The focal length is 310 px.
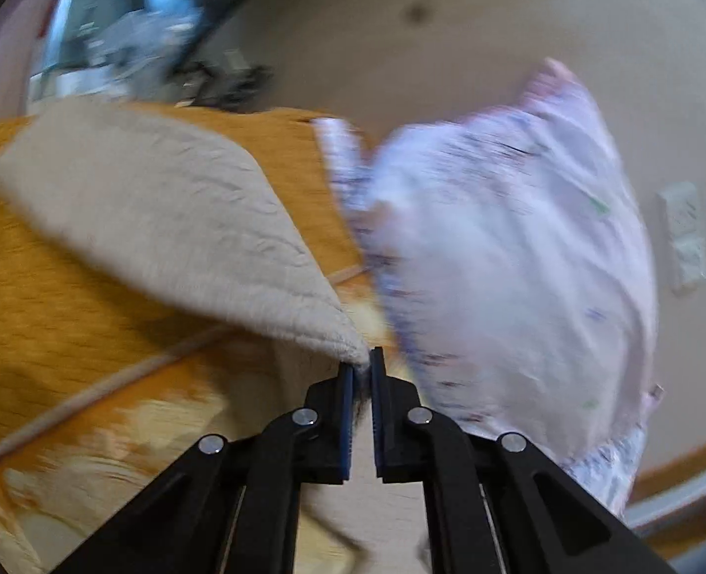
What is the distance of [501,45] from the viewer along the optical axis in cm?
30.3

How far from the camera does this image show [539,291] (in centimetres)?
26.0

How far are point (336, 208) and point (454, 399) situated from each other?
0.259 metres

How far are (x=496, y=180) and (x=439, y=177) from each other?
6.1cm

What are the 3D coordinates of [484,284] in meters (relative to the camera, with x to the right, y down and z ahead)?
(0.127, -0.002, 0.276)

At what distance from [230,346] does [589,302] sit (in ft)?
1.077

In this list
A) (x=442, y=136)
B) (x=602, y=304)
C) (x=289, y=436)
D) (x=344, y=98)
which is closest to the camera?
(x=289, y=436)

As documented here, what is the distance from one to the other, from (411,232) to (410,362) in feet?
0.509

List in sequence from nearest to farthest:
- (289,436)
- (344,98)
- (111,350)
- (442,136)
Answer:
1. (289,436)
2. (111,350)
3. (442,136)
4. (344,98)

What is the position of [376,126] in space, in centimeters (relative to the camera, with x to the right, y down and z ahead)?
(3.7, -25.8, 44.0)

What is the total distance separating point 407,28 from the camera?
0.351m

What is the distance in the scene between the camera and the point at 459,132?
11.77 inches

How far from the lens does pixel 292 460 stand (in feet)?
0.209

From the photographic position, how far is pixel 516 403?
1.014 ft

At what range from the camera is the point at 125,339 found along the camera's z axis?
0.379 ft

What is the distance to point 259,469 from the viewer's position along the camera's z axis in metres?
0.060

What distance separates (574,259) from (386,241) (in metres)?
0.202

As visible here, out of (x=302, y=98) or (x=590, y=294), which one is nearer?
(x=590, y=294)

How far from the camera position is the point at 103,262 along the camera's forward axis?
115mm

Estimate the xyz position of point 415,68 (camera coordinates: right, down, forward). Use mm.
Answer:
(96, -343, 381)

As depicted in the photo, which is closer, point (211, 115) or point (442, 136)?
point (211, 115)

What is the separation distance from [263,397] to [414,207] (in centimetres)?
22.2
